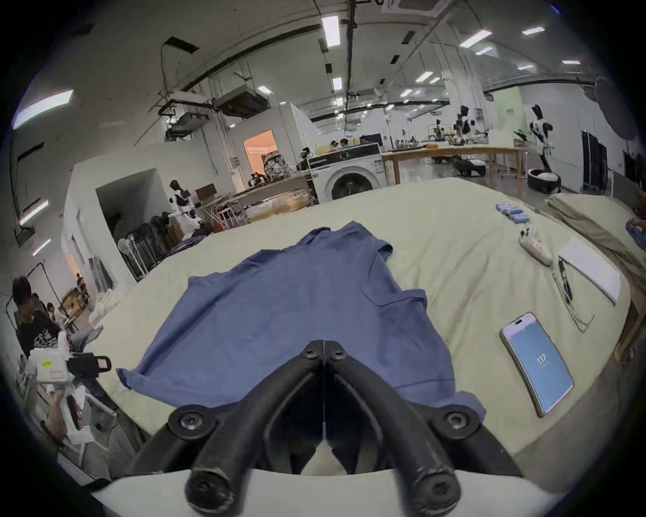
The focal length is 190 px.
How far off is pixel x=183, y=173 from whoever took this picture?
4.309m.

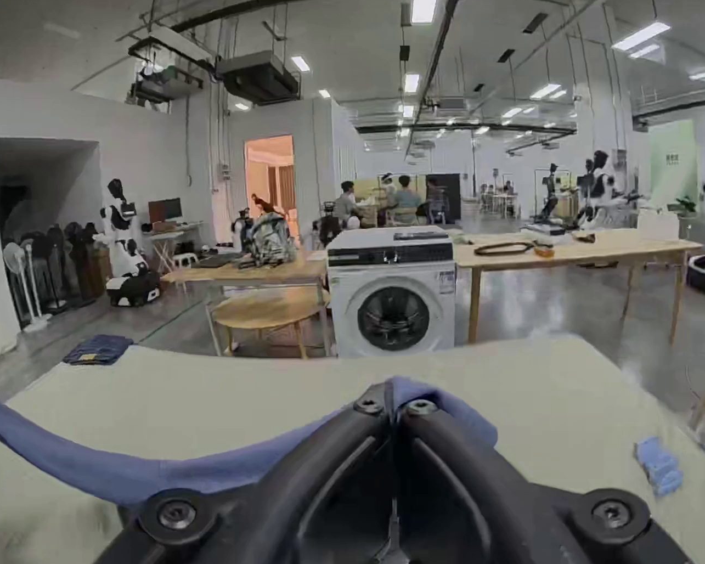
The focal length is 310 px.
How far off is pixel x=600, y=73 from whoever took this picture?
3.915m.

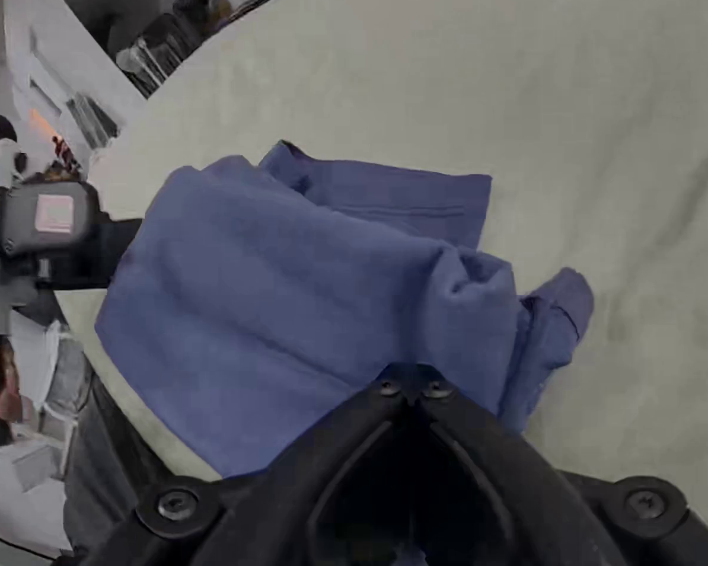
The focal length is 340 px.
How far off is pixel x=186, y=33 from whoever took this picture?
3.626m.

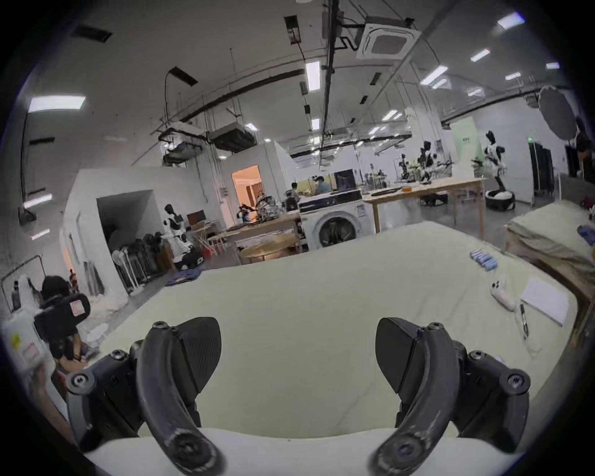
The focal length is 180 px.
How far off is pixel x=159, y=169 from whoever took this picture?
4.135m.

